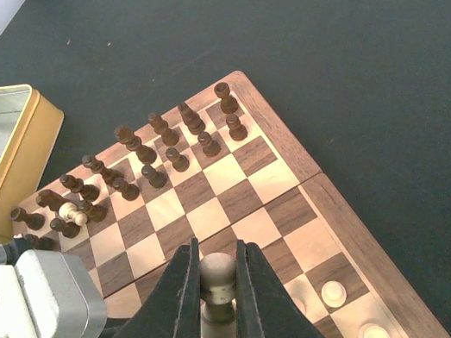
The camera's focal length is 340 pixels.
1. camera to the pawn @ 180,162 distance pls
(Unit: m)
That's 0.304 metres.
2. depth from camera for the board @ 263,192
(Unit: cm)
27.6 centimetres from the camera.
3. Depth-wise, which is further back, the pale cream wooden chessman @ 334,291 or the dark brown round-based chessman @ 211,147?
The dark brown round-based chessman is the farther one.
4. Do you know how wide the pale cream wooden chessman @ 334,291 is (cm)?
roughly 1.5 centimetres
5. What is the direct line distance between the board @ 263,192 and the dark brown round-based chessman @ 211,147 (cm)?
It's about 6.1 centimetres.
